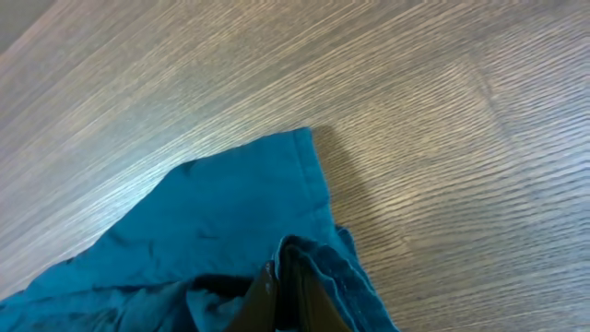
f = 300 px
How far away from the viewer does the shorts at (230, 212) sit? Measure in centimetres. About 20.4 centimetres
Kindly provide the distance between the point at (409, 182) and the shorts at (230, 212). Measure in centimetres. About 11.8 centimetres
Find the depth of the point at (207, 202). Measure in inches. About 8.2 inches
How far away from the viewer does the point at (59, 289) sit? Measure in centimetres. About 26.7 centimetres
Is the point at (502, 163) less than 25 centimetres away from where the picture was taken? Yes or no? Yes
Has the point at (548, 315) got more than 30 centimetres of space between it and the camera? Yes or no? No
